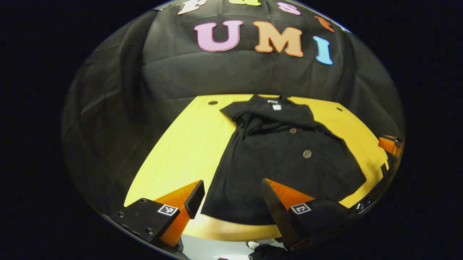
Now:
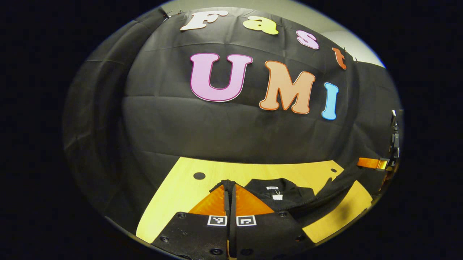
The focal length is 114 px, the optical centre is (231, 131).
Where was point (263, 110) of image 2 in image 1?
[260, 53]
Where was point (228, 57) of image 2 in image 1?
[224, 23]
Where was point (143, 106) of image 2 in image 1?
[161, 66]
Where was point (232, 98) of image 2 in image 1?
[233, 47]
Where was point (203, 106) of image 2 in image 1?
[211, 55]
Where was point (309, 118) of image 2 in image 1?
[305, 60]
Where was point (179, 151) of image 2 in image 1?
[195, 92]
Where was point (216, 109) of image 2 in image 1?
[221, 56]
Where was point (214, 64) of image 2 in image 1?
[214, 29]
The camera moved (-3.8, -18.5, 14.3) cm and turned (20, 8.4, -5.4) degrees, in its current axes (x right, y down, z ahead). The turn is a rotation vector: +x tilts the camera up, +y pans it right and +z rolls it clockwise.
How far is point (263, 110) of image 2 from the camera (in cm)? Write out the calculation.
Same point in image 1: (260, 53)
Lens distortion: too large to triangulate
Estimated depth ≈ 53.6 cm
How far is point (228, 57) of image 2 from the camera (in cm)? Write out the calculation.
Same point in image 1: (224, 23)
Lens distortion: too large to triangulate
Estimated depth ≈ 44.7 cm
